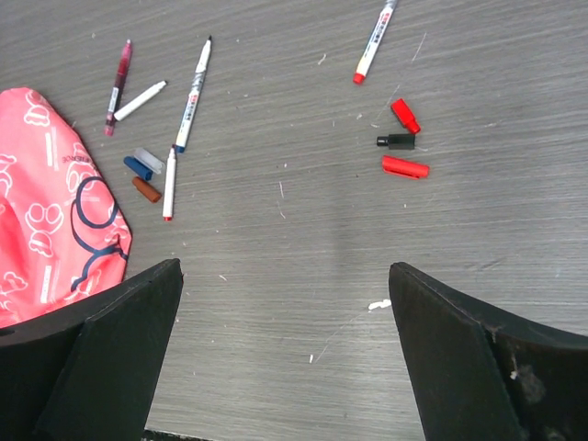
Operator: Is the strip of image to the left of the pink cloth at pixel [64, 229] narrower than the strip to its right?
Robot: yes
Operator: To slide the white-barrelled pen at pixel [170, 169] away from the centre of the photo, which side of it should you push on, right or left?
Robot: right
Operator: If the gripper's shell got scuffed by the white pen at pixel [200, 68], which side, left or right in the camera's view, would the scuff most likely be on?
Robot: left
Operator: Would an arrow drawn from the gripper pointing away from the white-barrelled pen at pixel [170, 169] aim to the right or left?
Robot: right
